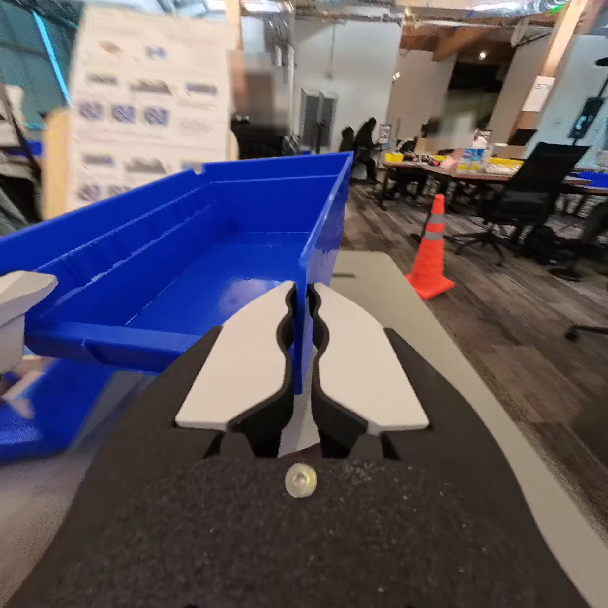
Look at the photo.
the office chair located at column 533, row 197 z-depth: 2.30 meters
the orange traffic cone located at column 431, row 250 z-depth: 1.79 meters
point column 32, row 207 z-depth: 2.33 meters
